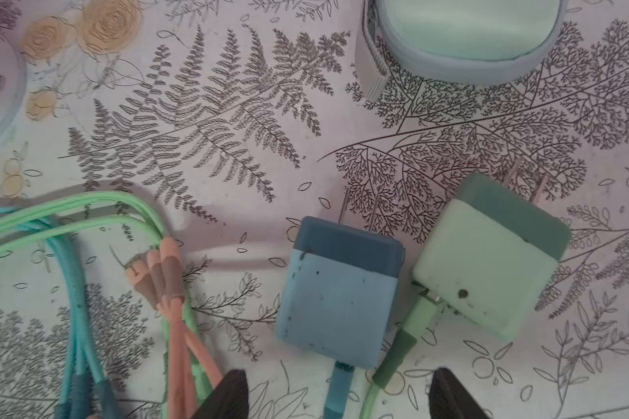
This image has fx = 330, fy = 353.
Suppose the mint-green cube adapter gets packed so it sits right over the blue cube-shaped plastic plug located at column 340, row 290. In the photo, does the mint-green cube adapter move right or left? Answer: left
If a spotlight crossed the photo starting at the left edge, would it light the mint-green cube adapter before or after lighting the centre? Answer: after
